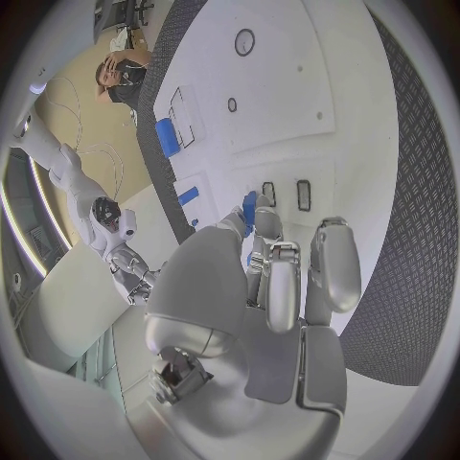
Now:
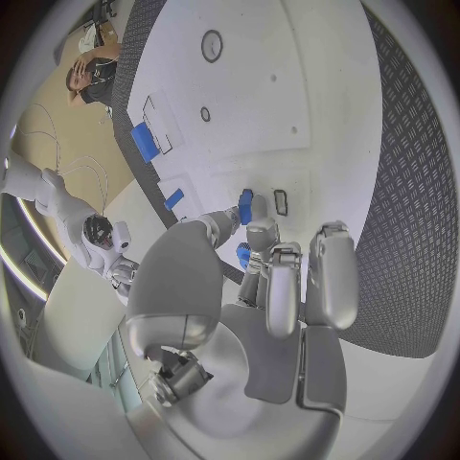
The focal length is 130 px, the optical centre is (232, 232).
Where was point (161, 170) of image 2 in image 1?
[178, 168]
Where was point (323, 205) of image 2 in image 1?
[347, 198]
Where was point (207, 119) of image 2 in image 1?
[233, 109]
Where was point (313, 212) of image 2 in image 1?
[336, 207]
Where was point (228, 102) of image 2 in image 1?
[256, 91]
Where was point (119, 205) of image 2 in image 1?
[132, 206]
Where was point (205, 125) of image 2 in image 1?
[231, 115]
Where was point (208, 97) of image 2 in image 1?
[236, 89]
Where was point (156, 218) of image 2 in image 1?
[167, 227]
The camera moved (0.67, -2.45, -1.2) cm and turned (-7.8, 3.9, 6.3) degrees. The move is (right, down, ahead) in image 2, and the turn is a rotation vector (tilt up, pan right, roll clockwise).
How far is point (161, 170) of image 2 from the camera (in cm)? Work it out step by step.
In image 1: (178, 168)
Lens distortion: too large to triangulate
Depth by eye ≈ 25.1 cm
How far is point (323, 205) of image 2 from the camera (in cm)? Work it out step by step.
In image 1: (347, 198)
Lens distortion: too large to triangulate
Depth by eye ≈ 9.4 cm
